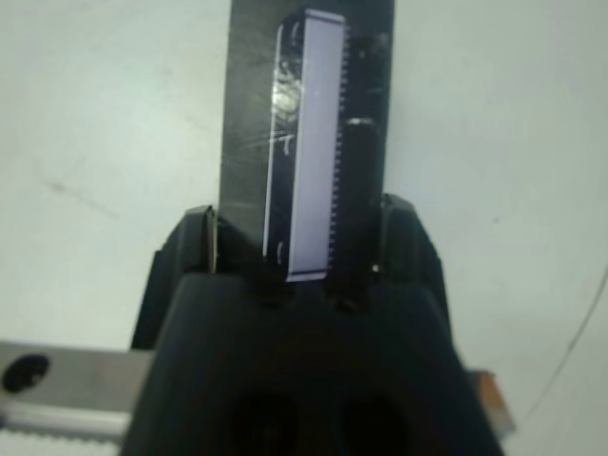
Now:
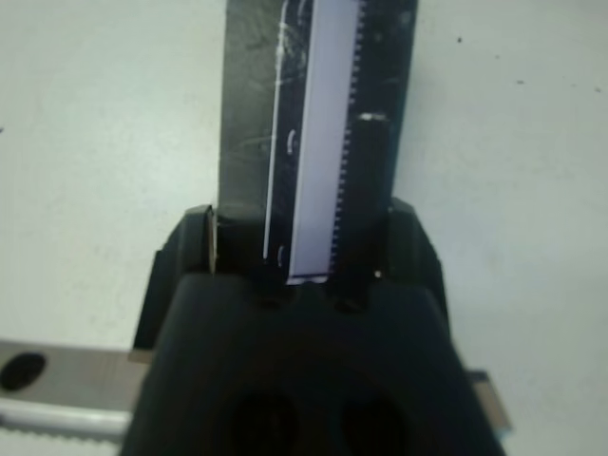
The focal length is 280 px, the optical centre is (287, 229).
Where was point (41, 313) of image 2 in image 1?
out of view
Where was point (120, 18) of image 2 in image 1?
out of view
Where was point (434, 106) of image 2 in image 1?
out of view
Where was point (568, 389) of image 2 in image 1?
[583, 59]
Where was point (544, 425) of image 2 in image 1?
[568, 82]
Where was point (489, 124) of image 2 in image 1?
out of view
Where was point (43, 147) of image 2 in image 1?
out of view
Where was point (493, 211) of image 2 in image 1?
out of view
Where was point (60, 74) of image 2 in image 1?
out of view
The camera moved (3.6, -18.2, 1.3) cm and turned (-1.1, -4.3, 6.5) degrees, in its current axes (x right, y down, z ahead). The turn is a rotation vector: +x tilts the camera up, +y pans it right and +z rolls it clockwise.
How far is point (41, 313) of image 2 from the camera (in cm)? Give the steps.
In image 1: out of view, so can't triangulate
Depth ≈ 13.4 cm
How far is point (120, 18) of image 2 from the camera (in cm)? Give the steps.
In image 1: out of view, so can't triangulate
Depth ≈ 13.6 cm
